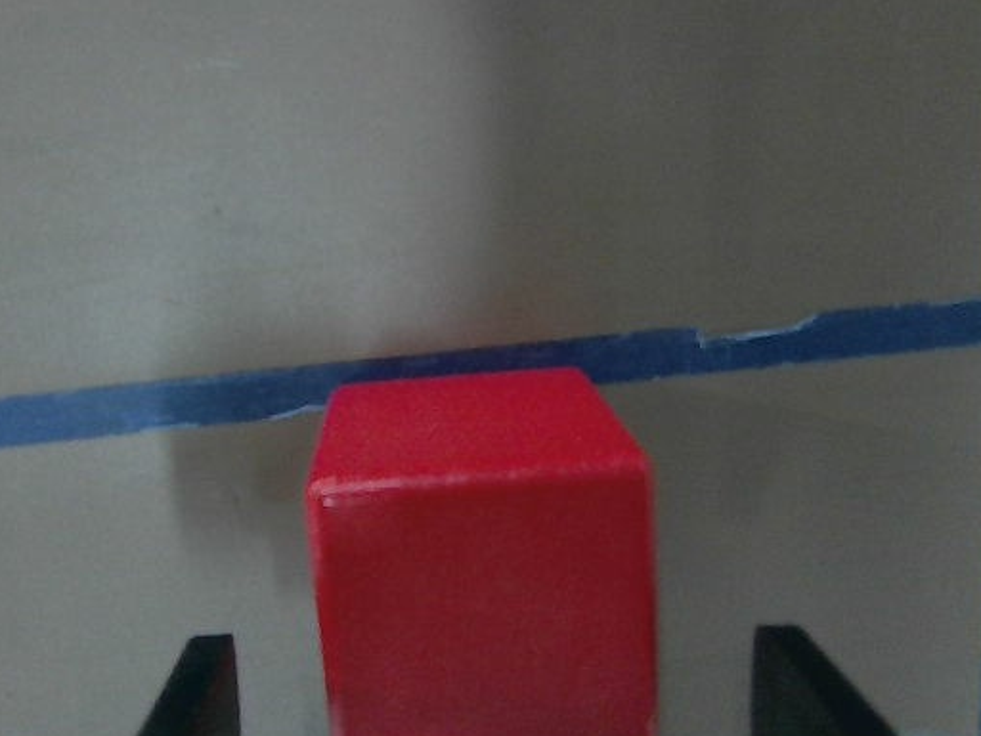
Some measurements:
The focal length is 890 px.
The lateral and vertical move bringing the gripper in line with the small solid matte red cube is zero centimetres to the left and three centimetres up.
